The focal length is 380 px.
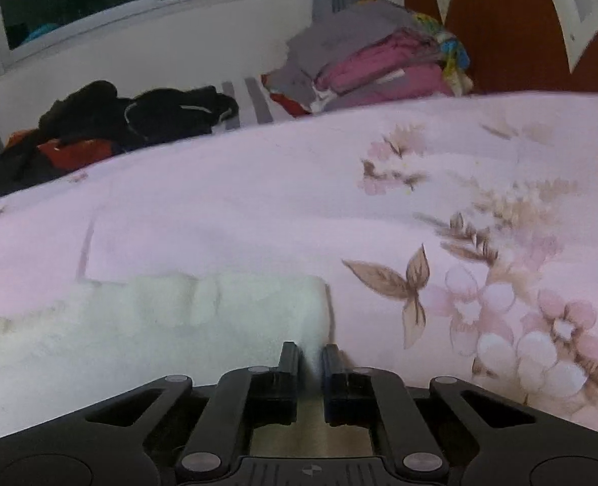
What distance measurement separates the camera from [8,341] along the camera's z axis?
17.7cm

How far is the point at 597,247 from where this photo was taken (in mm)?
196

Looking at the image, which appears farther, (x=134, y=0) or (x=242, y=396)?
(x=134, y=0)

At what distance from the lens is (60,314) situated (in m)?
0.19

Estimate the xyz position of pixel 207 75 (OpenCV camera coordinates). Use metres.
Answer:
(-0.427, -0.779, 1.596)

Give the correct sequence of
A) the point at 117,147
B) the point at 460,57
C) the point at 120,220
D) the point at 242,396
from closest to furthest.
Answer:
1. the point at 242,396
2. the point at 120,220
3. the point at 117,147
4. the point at 460,57

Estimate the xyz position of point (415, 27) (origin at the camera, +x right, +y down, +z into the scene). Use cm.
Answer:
(37.0, -70.8, 104.8)

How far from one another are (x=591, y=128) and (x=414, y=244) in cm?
33.4

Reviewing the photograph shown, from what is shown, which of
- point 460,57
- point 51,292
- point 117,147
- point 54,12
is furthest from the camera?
point 54,12

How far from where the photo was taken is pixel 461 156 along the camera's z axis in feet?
0.96

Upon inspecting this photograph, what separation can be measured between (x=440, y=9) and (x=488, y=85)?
0.44 meters

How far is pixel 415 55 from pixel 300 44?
51.2 cm

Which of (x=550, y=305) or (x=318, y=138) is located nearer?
(x=550, y=305)

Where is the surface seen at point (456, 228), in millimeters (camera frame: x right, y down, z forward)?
(100, -10, 226)

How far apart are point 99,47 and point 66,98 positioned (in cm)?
45.2

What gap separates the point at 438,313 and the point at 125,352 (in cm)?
15.9

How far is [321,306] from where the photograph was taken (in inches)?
7.12

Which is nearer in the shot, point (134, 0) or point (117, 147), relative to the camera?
point (117, 147)

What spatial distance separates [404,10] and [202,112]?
2.642ft

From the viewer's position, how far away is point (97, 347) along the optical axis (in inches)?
6.69

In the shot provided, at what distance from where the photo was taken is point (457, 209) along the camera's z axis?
240 mm

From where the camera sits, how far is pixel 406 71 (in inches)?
41.29

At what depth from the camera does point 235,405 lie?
7.7cm
